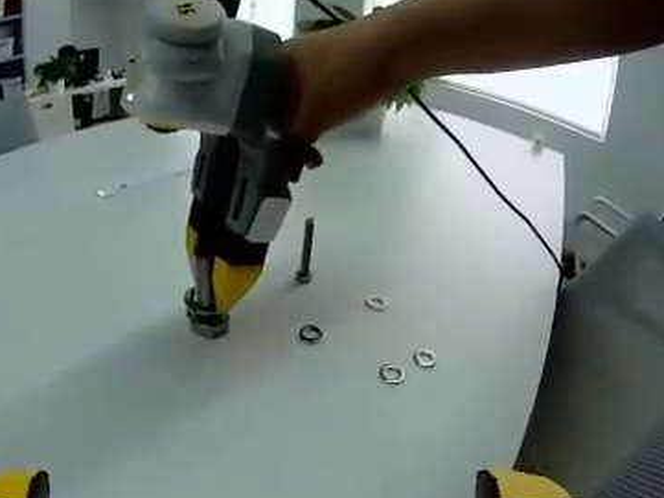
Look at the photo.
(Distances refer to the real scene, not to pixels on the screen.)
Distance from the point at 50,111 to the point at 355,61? 2621 mm
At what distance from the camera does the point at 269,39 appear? 187 mm
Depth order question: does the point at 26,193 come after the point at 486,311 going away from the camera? yes
